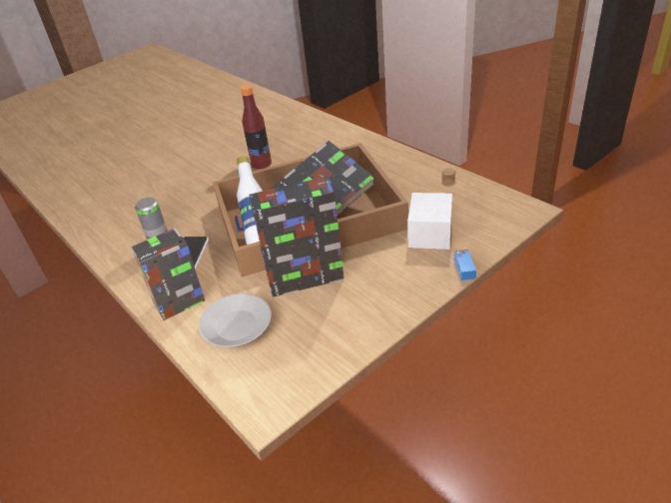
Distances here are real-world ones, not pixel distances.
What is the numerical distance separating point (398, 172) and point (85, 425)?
1514 mm

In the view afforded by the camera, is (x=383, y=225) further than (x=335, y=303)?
Yes

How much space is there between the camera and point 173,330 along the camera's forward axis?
119.0 centimetres

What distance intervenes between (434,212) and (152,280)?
2.004 feet

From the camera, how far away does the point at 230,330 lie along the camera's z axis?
46.07 inches

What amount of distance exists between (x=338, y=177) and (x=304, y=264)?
288mm

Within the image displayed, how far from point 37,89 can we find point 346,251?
168.5 centimetres

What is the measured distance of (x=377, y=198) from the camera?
1476 mm

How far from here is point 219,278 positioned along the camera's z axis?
1301mm

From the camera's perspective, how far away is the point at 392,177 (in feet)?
5.077

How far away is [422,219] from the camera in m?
1.275

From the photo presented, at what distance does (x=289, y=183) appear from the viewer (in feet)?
4.578

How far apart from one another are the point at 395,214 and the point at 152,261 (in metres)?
0.544

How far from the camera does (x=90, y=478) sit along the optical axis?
197.8 cm

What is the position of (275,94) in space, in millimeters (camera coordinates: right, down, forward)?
(-207, -540, 2014)

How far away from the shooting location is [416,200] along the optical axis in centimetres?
133.1

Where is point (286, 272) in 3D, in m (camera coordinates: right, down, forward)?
(-0.102, 0.044, 1.208)

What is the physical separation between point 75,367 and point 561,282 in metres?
2.040

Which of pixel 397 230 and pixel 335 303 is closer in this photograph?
pixel 335 303

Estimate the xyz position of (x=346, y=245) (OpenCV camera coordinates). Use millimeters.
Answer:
(26, -15, 1343)
